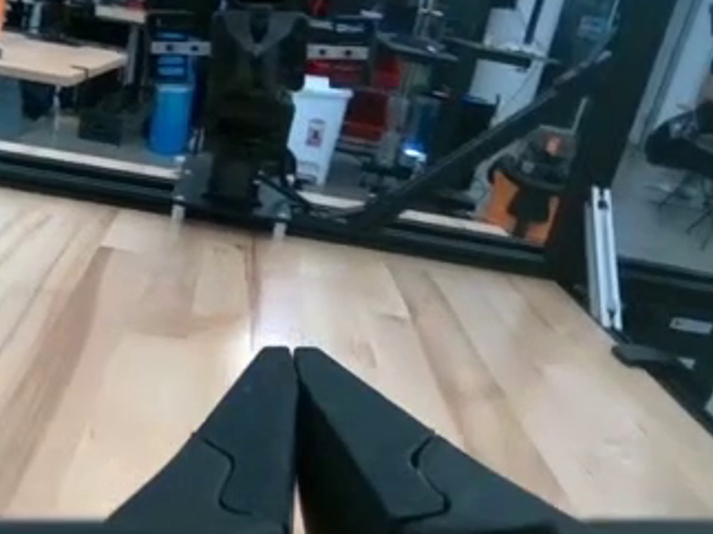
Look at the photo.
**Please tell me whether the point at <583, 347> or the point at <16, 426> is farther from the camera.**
point at <583, 347>

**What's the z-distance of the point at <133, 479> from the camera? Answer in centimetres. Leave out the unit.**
35.9

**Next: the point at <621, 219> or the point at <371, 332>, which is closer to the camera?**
point at <371, 332>

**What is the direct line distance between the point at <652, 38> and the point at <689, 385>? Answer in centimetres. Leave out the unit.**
32.5

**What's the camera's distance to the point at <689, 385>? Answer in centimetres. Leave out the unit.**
64.4

